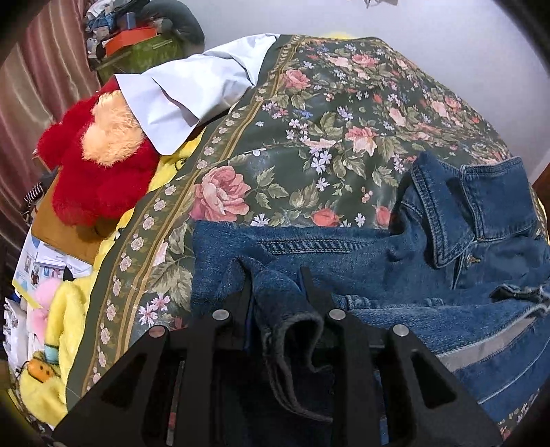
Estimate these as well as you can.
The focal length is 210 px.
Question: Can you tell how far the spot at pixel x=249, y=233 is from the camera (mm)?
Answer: ~143 mm

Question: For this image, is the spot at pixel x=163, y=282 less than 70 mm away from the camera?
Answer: no

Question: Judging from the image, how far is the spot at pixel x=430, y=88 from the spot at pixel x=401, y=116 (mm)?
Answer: ~214 mm

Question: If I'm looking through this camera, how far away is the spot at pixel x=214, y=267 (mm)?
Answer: ~114 mm

